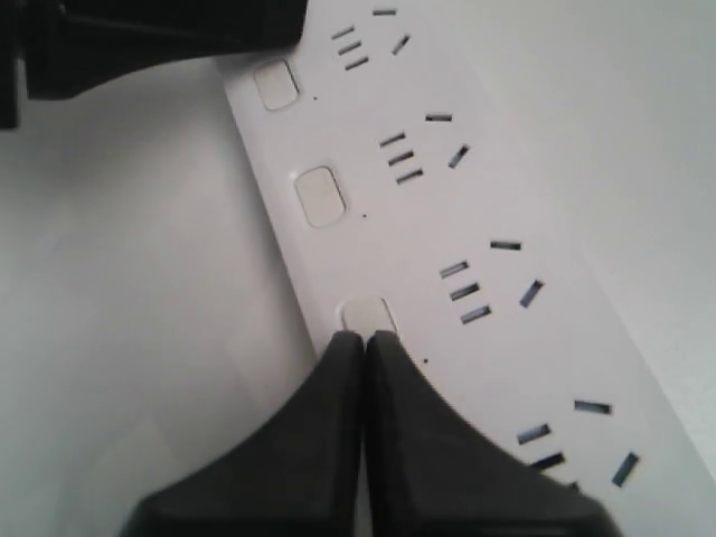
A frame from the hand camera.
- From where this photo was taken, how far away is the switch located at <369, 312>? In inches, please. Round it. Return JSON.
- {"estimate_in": 6}
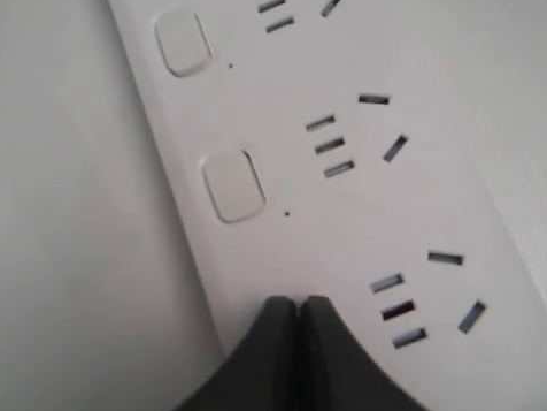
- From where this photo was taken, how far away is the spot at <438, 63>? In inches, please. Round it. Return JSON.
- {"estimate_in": 7}
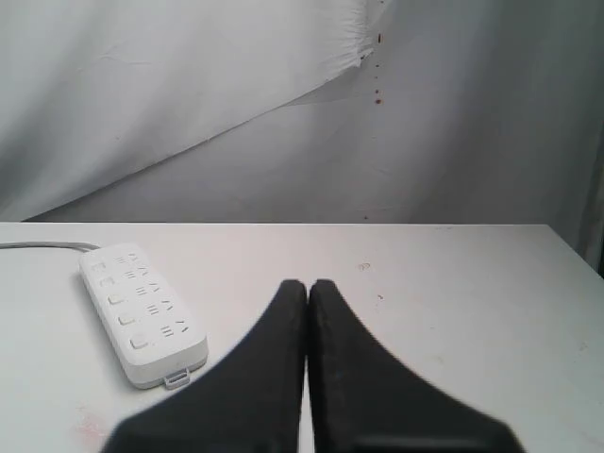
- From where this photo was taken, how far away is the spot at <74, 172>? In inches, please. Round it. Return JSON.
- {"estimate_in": 38}
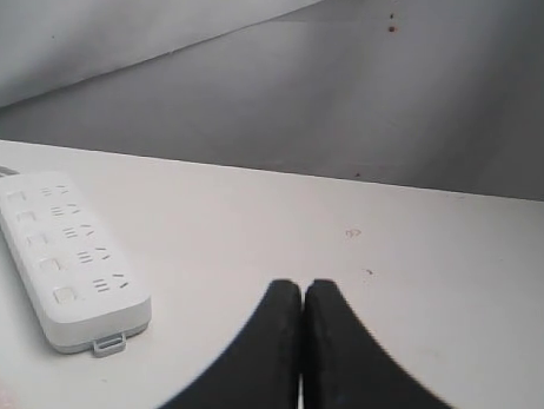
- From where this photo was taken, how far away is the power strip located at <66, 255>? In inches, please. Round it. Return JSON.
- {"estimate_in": 18}
